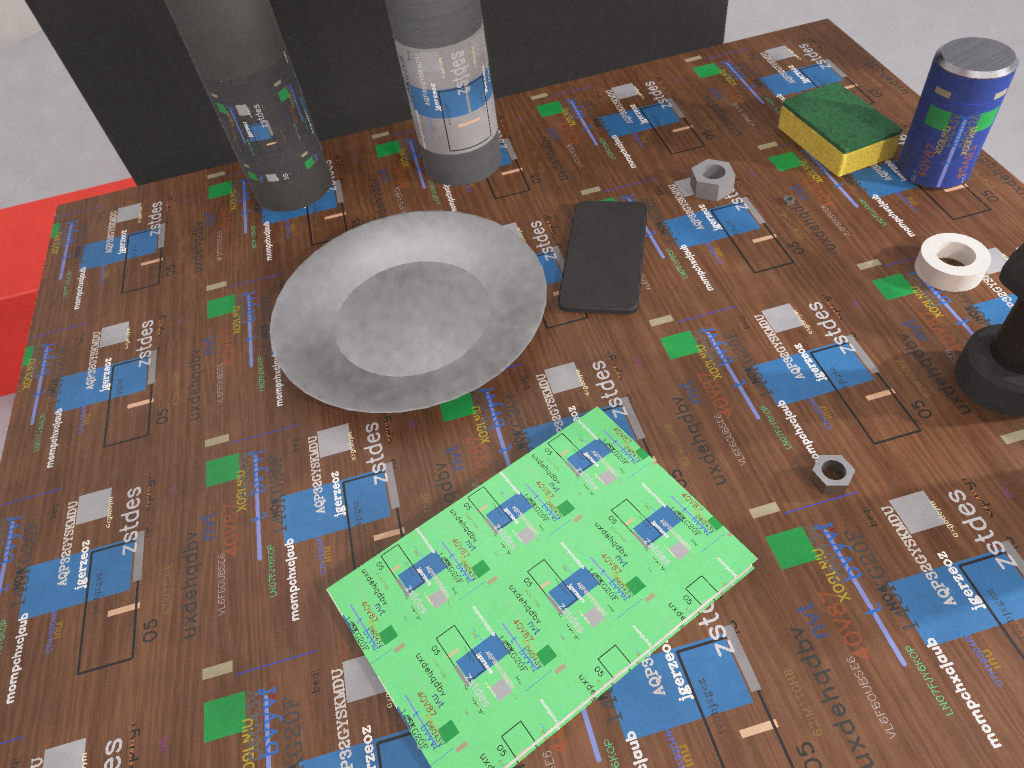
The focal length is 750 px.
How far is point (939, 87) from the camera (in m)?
0.661
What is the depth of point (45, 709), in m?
0.505
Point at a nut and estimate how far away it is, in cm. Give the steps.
Pixel: (712, 180)
Edge pixels: (691, 178), (733, 182)
Apparent span = √((733 - 691)² + (182 - 178)²) = 42 px
True span ≈ 4.1 cm
Depth = focal length × true span / apparent span = 750 × 4.1 / 42 = 73.2 cm
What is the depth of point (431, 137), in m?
0.775
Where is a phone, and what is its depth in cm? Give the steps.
Pixel: (604, 258)
Edge pixels: (566, 253), (642, 260)
Apparent span = √((642 - 566)² + (260 - 253)²) = 76 px
True span ≈ 7.3 cm
Depth = focal length × true span / apparent span = 750 × 7.3 / 76 = 72.0 cm
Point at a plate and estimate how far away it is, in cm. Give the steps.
Pixel: (408, 311)
Edge pixels: (274, 353), (542, 269)
Apparent span = √((542 - 274)² + (353 - 269)²) = 281 px
True span ≈ 25.2 cm
Depth = focal length × true span / apparent span = 750 × 25.2 / 281 = 67.3 cm
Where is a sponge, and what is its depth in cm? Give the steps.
Pixel: (839, 128)
Edge pixels: (792, 97), (881, 160)
Apparent span = √((881 - 792)² + (160 - 97)²) = 109 px
True span ≈ 11.4 cm
Depth = focal length × true span / apparent span = 750 × 11.4 / 109 = 78.4 cm
